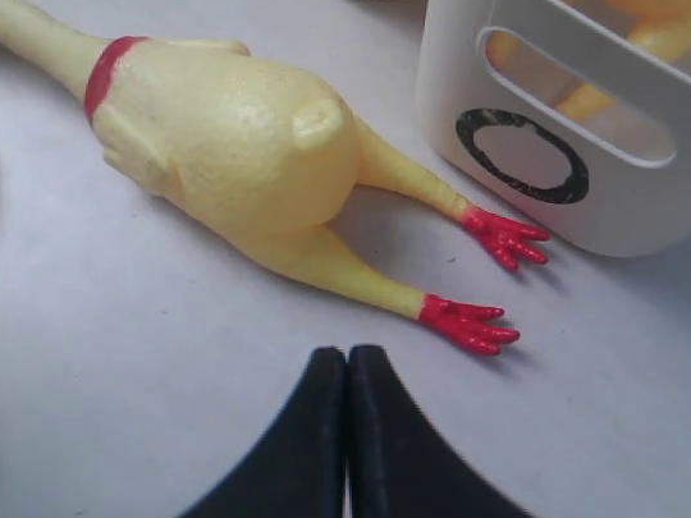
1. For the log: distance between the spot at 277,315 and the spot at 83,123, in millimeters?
Approximately 149 mm.
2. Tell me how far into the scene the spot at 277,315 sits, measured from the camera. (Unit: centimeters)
Approximately 30.5 cm.
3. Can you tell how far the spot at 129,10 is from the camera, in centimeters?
Approximately 36.4 cm.
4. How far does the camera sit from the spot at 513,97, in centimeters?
Approximately 24.6 cm.
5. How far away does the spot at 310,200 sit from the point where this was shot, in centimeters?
Approximately 27.0 cm.
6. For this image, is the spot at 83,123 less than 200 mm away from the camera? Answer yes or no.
No.
